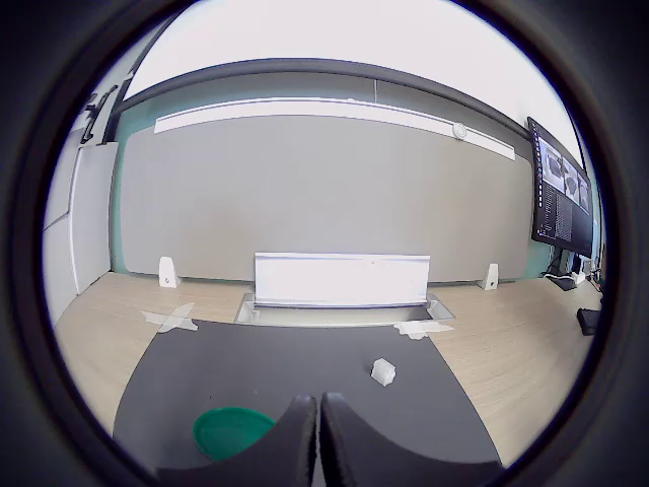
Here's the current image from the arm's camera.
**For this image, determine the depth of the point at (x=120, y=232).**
502 millimeters.

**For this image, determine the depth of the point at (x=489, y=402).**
217 millimeters.

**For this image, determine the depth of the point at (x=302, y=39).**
368 millimeters.

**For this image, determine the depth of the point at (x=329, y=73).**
448 millimeters.

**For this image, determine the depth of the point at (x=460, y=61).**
369 millimeters.

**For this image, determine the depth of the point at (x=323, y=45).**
379 millimeters.

